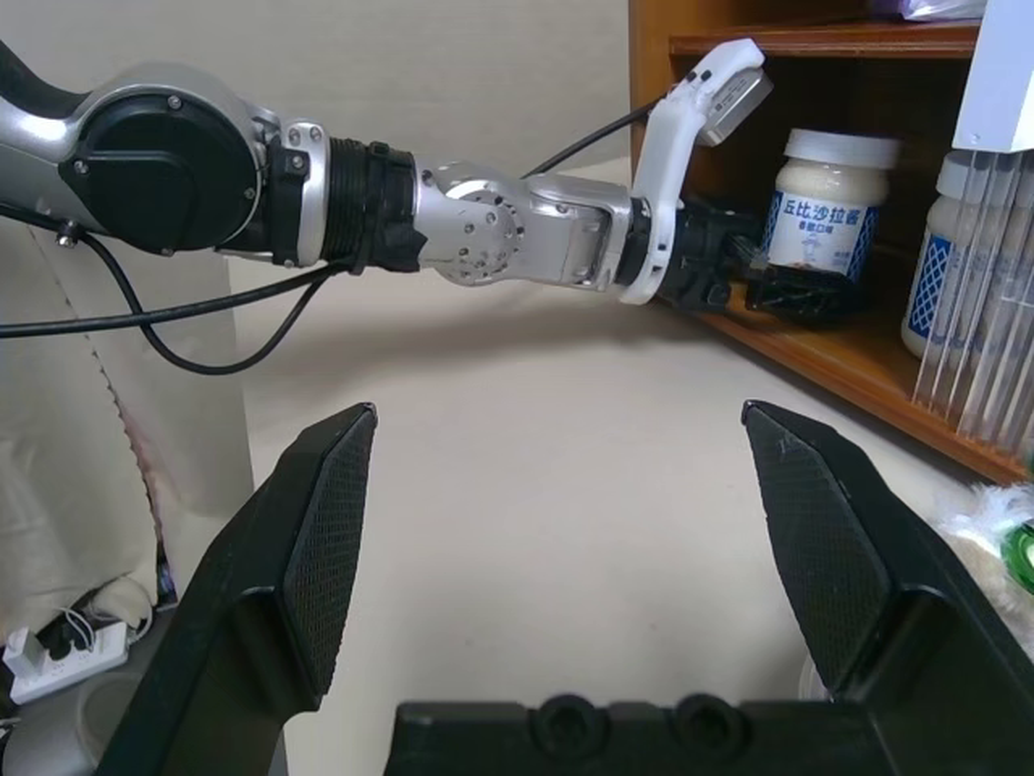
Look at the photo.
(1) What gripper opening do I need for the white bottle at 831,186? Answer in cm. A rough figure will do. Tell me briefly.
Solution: Probably around 5 centimeters.
